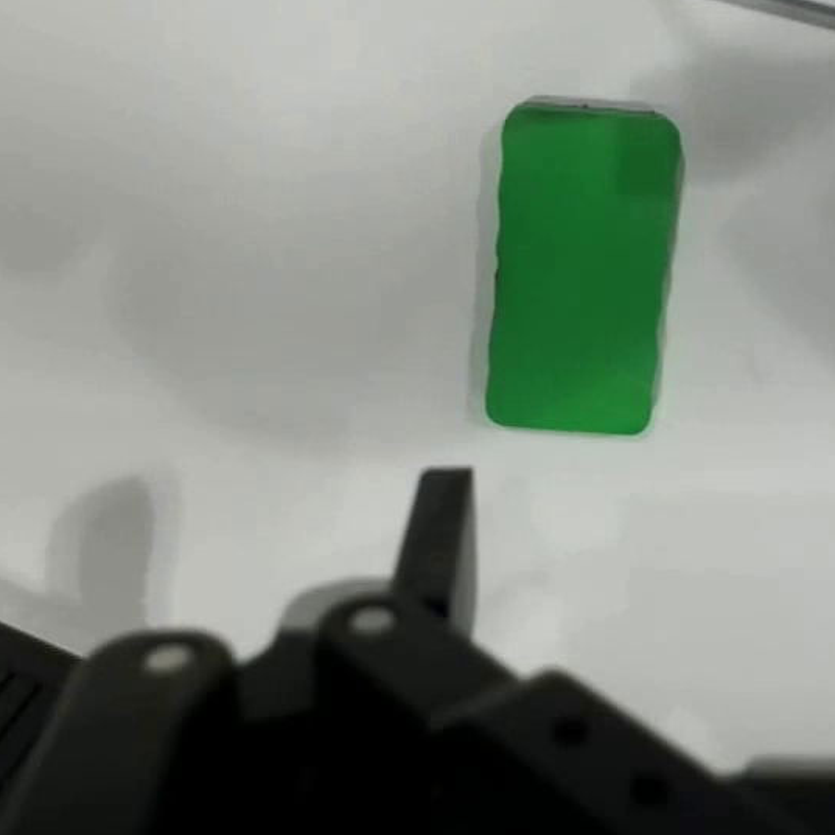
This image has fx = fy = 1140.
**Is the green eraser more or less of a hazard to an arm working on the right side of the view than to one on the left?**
More.

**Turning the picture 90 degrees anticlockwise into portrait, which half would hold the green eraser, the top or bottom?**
Top.

